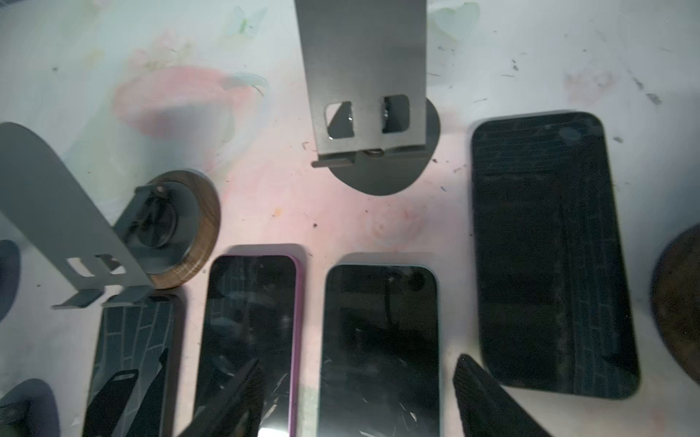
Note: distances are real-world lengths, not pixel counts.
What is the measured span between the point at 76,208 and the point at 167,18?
0.25 m

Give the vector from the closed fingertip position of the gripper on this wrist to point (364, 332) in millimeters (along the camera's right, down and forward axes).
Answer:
(6, 9, 56)

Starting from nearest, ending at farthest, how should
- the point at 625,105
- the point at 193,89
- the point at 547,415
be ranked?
the point at 547,415, the point at 625,105, the point at 193,89

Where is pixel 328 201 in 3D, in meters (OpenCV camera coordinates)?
(-0.020, -0.018, 0.183)

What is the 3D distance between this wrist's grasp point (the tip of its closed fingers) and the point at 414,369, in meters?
0.06

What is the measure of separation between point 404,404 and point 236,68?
0.29 meters

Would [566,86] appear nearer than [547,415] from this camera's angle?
No

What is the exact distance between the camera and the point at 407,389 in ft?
0.46

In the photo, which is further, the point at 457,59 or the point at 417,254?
the point at 457,59

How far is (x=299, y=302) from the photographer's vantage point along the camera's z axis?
16.6 cm

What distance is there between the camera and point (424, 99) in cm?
11.9

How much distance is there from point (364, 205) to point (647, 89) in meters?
0.19

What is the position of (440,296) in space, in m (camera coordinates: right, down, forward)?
(0.053, 0.040, 0.154)

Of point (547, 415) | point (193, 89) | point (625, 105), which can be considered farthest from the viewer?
point (193, 89)

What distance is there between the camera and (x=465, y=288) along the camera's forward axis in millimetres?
152

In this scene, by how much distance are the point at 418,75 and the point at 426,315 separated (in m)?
0.12

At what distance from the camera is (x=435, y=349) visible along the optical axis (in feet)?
0.46

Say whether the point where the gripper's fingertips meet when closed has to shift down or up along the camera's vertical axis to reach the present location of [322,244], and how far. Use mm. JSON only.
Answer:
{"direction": "up", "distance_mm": 39}

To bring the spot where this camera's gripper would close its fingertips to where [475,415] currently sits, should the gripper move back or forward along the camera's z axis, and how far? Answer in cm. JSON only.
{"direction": "back", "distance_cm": 1.8}

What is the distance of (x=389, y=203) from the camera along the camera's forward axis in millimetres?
173

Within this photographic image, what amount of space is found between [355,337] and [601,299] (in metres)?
0.14

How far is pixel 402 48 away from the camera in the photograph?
4.44 inches

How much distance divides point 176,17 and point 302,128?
0.693 feet

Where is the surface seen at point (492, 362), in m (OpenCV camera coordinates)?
(0.076, 0.070, 0.136)

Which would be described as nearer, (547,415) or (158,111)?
(547,415)

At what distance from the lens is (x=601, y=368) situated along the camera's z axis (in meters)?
0.12

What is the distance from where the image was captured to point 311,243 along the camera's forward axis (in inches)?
7.06
